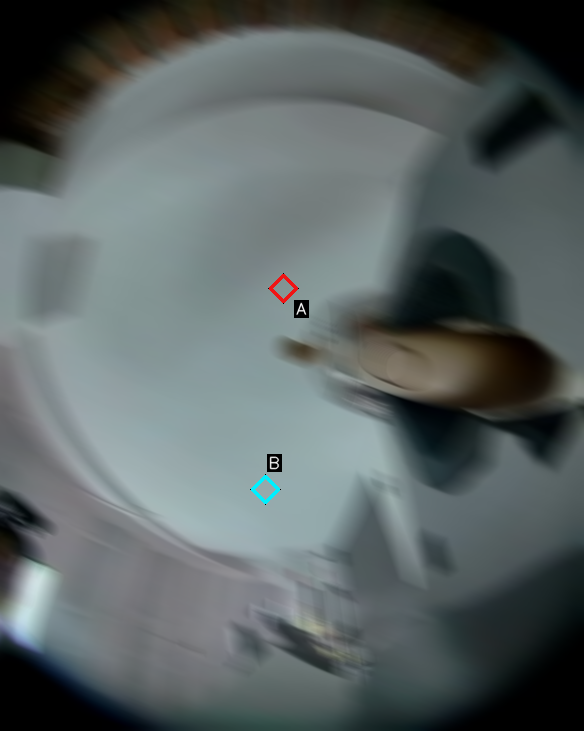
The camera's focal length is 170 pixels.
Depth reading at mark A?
29 cm

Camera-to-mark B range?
52 cm

